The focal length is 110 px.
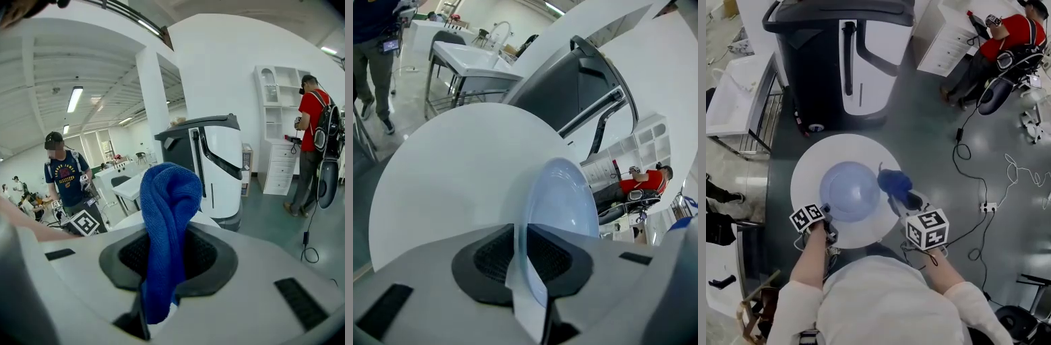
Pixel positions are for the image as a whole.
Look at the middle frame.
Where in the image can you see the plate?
(559,201)

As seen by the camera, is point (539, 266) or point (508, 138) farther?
point (508, 138)

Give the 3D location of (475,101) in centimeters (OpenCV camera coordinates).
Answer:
(-60.8, -88.2, 109.8)

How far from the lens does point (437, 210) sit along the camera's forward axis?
0.265 ft

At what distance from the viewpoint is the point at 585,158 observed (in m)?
0.76

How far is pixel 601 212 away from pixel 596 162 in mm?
699

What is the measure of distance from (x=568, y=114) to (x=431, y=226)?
2.366ft

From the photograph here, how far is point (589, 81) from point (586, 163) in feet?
4.30

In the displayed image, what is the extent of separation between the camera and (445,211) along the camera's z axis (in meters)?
0.09

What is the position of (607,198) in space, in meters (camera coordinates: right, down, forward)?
(1.022, 0.322, 1.143)

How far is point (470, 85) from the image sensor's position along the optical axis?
1.735 feet

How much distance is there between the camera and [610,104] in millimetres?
449

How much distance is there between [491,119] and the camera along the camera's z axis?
0.504 ft

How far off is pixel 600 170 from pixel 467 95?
180.7cm

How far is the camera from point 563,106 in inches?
21.63

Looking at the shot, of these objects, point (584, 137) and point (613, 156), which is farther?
point (613, 156)

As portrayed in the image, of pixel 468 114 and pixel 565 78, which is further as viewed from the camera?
pixel 565 78

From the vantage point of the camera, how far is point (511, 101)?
3.419 ft
